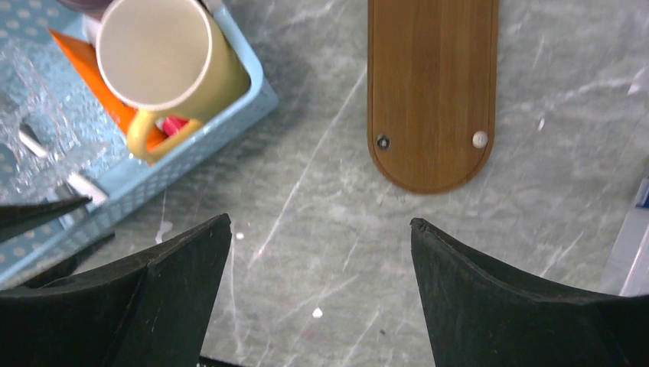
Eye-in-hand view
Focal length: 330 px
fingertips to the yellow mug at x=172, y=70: 7 inches.
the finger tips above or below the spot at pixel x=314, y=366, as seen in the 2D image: Above.
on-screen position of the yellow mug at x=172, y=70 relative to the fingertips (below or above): Above.
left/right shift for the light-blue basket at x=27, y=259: Left by 10 inches.
